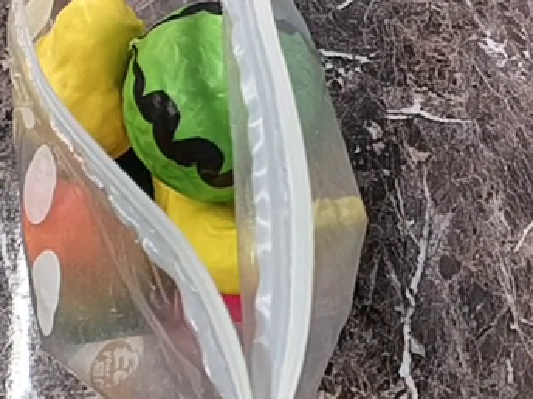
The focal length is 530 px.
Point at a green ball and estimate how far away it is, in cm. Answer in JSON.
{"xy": [177, 121], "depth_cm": 17.3}
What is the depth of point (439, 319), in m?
0.322
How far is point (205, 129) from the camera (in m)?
0.171
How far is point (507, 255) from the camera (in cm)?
34.1
